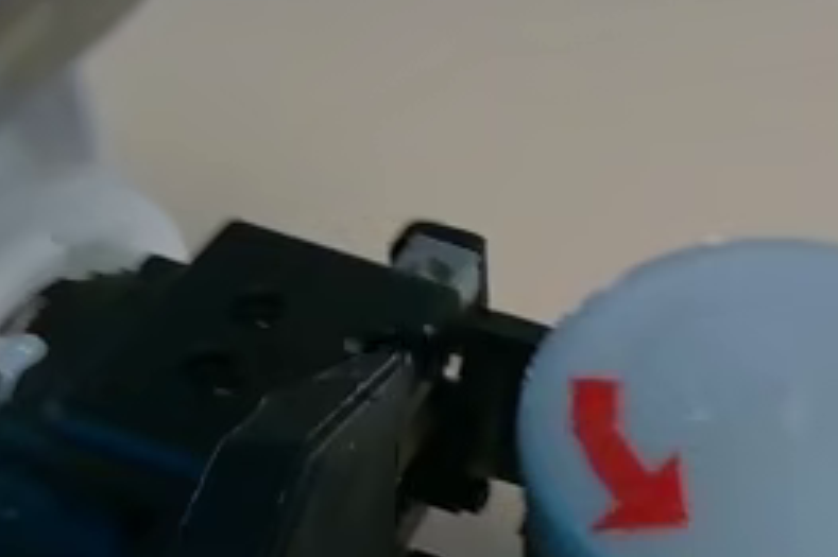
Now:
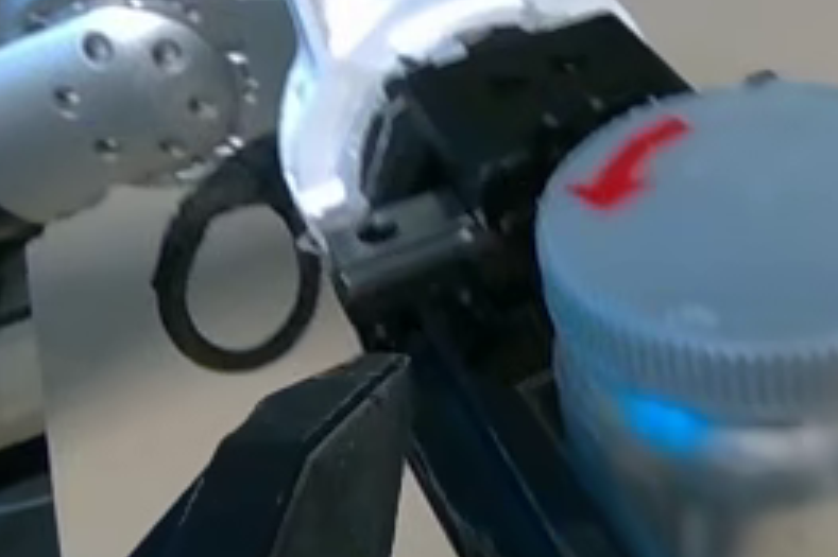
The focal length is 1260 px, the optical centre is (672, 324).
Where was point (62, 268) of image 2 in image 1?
out of view
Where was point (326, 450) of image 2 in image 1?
on the gripper
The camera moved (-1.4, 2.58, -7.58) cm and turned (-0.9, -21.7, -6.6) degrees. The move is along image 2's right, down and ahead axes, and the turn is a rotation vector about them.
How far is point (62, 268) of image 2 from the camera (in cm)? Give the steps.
In image 1: out of view, so can't triangulate
Depth by eye ~ 49.4 cm
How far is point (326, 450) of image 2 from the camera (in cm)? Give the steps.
In image 1: it moves with the camera, so can't triangulate
Depth by eye ~ 10.4 cm
